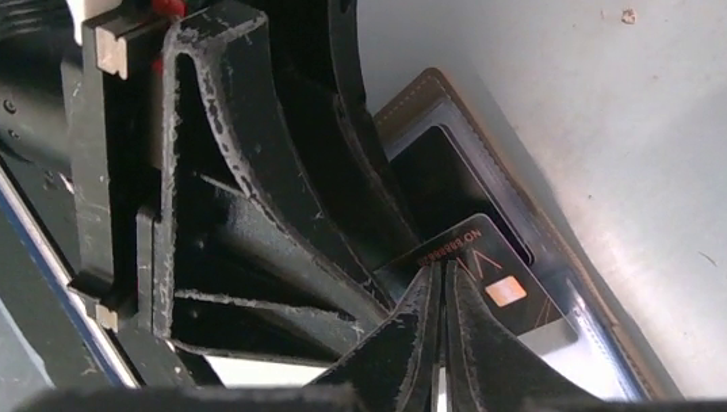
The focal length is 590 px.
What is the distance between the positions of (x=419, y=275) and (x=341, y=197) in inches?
2.29

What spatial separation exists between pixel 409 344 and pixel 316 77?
98 millimetres

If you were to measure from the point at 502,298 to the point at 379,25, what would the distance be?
0.332ft

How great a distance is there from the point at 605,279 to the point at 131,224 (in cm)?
13.8

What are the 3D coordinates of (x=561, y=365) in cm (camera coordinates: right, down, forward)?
(6.7, 5.4, 18.9)

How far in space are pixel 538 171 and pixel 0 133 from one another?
15.1cm

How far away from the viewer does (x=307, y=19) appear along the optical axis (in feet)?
0.525

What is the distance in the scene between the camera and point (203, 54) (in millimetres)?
115

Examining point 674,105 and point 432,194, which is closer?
point 674,105

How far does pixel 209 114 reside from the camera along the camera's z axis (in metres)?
0.123

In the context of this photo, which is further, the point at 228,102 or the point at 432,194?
the point at 432,194

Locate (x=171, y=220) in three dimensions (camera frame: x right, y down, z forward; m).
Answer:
(-0.044, 0.003, 0.145)

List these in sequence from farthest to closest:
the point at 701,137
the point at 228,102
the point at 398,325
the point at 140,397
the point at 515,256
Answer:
the point at 515,256 → the point at 701,137 → the point at 228,102 → the point at 398,325 → the point at 140,397

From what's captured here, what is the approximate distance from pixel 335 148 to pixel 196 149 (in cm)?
4.9

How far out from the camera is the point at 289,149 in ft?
0.475

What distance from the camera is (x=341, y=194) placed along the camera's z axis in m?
0.183

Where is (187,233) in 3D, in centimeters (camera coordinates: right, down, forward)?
(-4.3, 0.7, 15.2)

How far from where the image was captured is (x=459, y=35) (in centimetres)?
18.6

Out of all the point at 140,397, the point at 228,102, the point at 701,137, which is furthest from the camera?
the point at 701,137

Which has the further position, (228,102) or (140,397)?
(228,102)

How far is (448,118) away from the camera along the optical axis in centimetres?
18.6

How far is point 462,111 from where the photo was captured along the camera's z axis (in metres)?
0.183

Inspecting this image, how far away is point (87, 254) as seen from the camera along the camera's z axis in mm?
163
